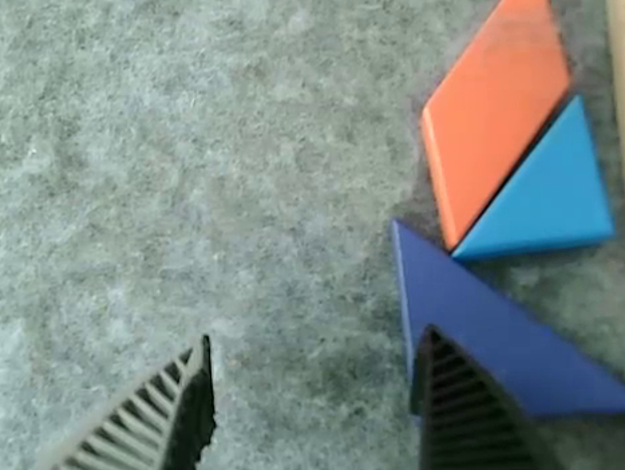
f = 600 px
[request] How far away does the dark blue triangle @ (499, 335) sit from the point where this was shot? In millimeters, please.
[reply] 134 millimetres
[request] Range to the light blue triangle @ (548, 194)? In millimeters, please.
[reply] 141 millimetres
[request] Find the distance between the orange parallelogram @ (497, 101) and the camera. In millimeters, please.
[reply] 150 millimetres
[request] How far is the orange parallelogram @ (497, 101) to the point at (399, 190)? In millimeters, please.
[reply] 31 millimetres
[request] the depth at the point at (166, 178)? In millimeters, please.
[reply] 169 millimetres
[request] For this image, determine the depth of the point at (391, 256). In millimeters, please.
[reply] 152 millimetres
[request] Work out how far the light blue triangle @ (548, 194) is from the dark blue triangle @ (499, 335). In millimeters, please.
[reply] 34 millimetres
